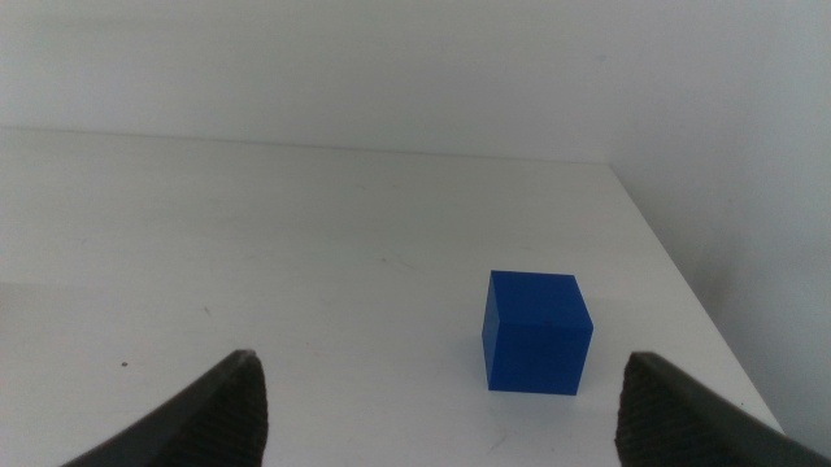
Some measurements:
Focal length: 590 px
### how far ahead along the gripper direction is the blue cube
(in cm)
17.8 cm.

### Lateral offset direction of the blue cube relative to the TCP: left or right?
Right.

